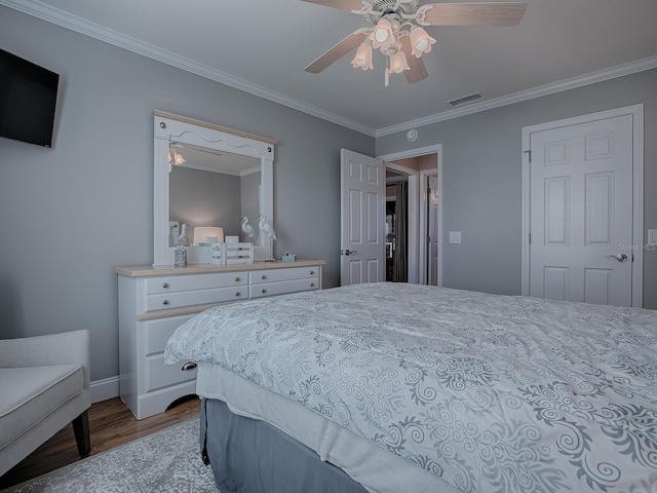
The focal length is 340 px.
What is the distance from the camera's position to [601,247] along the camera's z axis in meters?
2.95

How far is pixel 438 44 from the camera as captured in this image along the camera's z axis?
247cm

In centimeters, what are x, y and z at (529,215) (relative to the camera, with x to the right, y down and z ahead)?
(197, -31, 331)

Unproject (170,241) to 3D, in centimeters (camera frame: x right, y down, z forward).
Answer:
(-123, -4, 263)

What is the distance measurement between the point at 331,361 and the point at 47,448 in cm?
188

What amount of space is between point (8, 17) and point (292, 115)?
2.18 m

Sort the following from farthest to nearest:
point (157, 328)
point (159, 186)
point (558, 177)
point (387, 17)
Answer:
point (558, 177)
point (159, 186)
point (157, 328)
point (387, 17)

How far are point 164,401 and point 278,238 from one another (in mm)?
1742

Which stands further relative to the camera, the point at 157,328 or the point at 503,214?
the point at 503,214

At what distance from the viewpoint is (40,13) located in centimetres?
210

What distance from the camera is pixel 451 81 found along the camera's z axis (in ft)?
9.96

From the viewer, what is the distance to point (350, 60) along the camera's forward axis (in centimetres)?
268

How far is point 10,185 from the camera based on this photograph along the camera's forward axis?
2031mm

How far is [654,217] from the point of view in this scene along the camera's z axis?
2.71 m

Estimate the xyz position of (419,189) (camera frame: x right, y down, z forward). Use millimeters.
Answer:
(1367, -857, 5066)

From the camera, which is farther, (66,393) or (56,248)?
(56,248)

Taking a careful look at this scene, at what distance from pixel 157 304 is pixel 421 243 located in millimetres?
3779

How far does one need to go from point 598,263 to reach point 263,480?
3223mm

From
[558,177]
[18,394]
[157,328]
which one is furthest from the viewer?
[558,177]

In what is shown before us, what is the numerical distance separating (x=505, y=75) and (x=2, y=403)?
12.7 ft

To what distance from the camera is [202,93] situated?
286 cm

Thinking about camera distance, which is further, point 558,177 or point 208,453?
point 558,177

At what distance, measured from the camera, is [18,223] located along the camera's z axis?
6.76 feet
